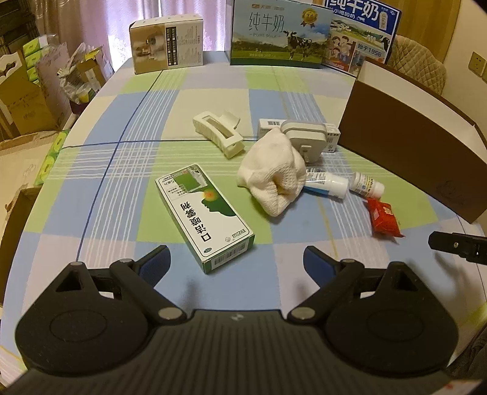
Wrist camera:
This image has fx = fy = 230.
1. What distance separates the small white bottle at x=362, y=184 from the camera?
about 0.270 m
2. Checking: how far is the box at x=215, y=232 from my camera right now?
about 0.206 m
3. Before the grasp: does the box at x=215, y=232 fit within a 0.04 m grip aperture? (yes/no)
no
